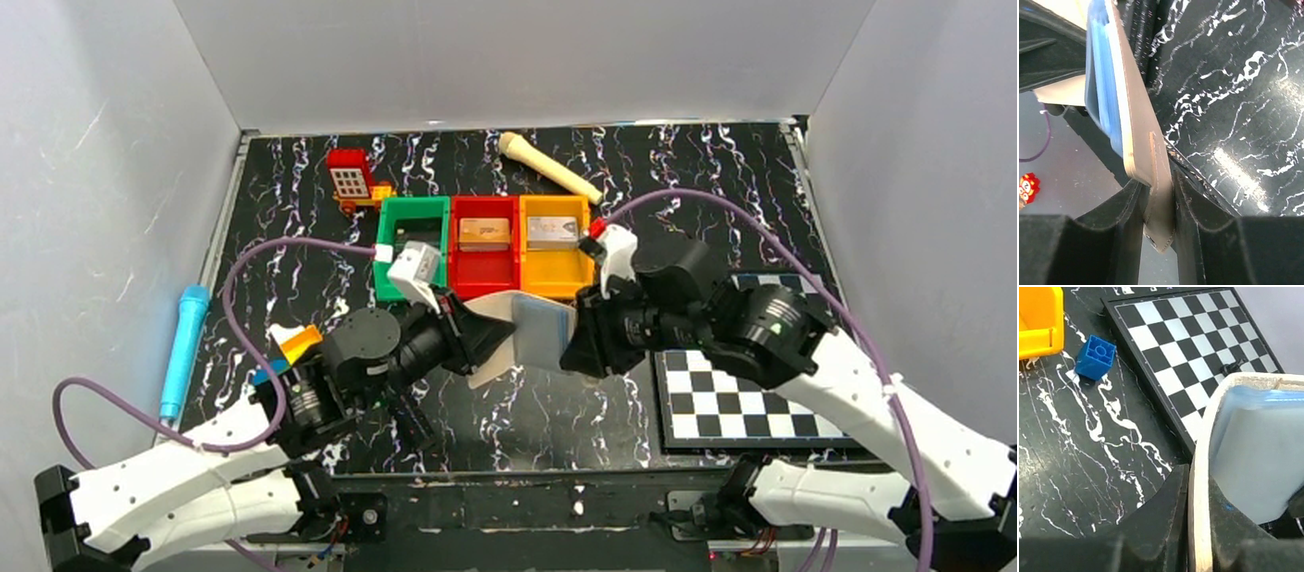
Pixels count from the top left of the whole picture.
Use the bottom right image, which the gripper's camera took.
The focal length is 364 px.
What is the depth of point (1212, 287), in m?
0.660
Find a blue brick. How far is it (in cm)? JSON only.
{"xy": [1095, 357], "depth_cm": 42.3}
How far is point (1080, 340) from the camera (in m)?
0.463
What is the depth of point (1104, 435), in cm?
43.4
